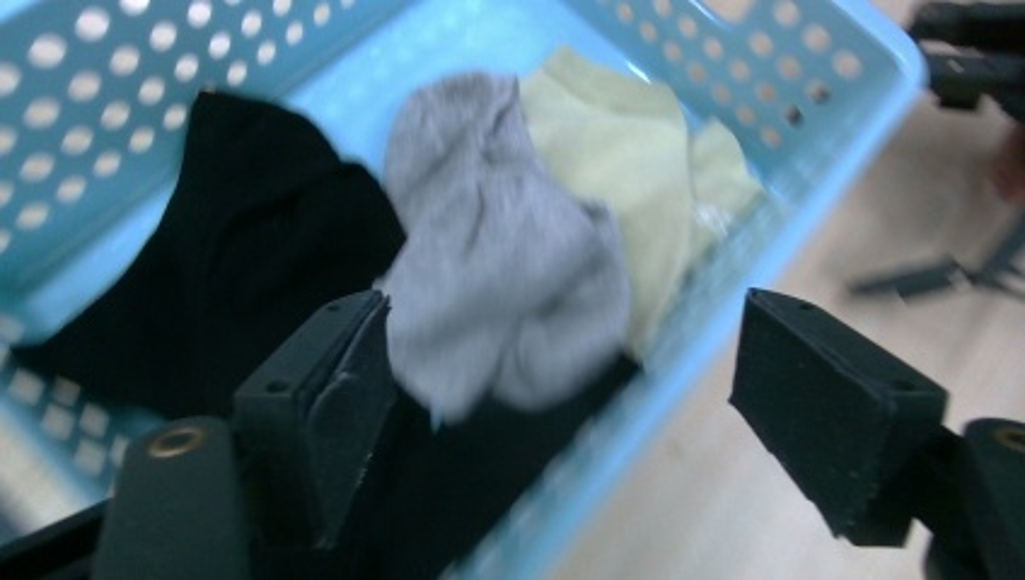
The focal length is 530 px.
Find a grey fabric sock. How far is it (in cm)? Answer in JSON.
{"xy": [506, 283], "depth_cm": 18.6}
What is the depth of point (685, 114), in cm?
25.4
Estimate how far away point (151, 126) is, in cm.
19.8
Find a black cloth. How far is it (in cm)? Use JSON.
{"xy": [279, 235], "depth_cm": 20.0}
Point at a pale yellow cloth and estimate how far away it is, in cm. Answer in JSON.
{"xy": [607, 124], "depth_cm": 23.6}
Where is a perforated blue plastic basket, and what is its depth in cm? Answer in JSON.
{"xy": [801, 71], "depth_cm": 20.9}
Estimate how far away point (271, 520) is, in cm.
6.9
